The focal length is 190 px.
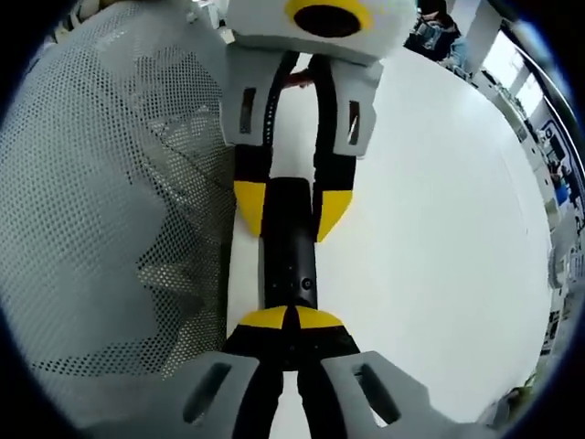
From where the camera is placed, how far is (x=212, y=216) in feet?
0.525

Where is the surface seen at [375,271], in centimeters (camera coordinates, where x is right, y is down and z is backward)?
(6.9, 4.3, -14.5)

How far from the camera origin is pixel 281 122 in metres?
0.193

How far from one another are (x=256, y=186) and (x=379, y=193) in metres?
0.119

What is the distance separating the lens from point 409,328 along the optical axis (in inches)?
5.03

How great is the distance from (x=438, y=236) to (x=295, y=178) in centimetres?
15.8

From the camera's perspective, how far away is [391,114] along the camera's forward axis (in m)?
0.213

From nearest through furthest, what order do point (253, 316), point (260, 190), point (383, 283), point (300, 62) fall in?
point (253, 316) < point (260, 190) < point (383, 283) < point (300, 62)

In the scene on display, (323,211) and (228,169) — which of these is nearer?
(323,211)

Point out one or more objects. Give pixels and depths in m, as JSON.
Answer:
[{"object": "remote", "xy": [288, 251], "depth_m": 0.134}]

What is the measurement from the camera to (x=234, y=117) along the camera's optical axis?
94 millimetres

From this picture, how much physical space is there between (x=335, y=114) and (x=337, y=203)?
0.184 feet

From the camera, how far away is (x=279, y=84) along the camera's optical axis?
0.298ft

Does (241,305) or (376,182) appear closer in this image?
(241,305)

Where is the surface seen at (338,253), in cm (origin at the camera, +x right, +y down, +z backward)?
(3.7, 2.8, -14.9)

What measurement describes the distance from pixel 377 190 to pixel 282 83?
12.7 centimetres

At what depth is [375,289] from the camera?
140 mm

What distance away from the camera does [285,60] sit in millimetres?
80
